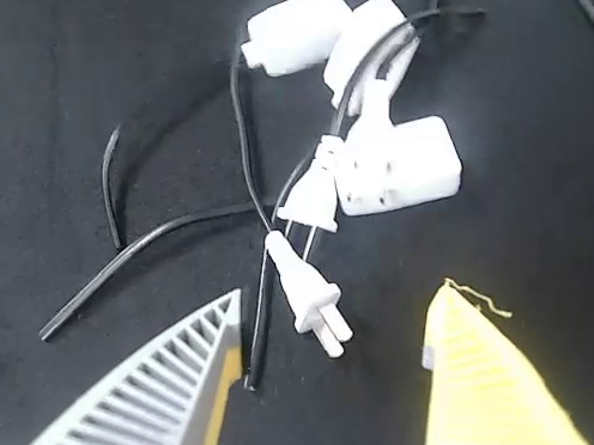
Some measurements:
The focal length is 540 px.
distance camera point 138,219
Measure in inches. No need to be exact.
9in

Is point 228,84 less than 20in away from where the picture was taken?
yes

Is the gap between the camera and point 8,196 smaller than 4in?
no

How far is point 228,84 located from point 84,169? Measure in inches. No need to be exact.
3in

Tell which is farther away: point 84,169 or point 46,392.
point 84,169

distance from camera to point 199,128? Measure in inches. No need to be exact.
9in

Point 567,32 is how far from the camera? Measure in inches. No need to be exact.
10in

